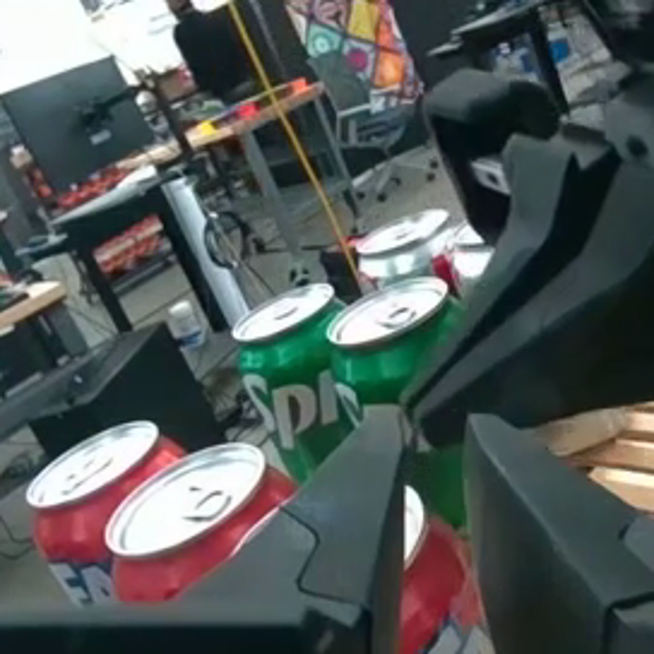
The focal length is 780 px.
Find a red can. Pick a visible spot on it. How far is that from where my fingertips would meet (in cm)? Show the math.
Where the fingertips would meet: pixel (435, 446), depth: about 11.0 cm
Red can: pixel (75, 496), depth: about 27.8 cm
Forward = object depth - fingertip depth = 27.8 - 11.0 = 16.8 cm
Right of the fingertips: about -11.3 cm
Down from the fingertips: about 4.8 cm
Total distance = sqrt(forward^2 + right^2 + down^2) = sqrt(16.8^2 + (-11.3)^2 + 4.8^2) = 20.8 cm
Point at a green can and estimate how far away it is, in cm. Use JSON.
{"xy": [277, 335], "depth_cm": 35.8}
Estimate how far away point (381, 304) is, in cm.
33.5
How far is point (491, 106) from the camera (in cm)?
23.2
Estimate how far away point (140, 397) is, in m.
2.487
